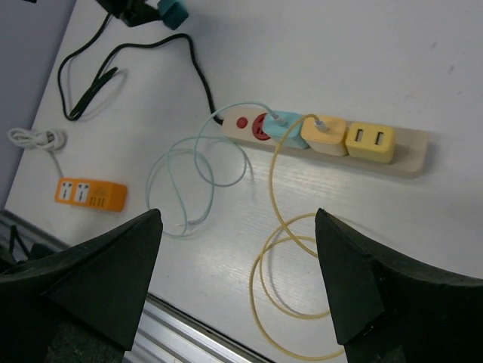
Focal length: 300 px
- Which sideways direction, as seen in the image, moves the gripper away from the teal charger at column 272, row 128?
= left
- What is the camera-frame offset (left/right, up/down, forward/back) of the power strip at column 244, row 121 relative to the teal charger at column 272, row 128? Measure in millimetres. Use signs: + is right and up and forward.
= -32, 23, 77
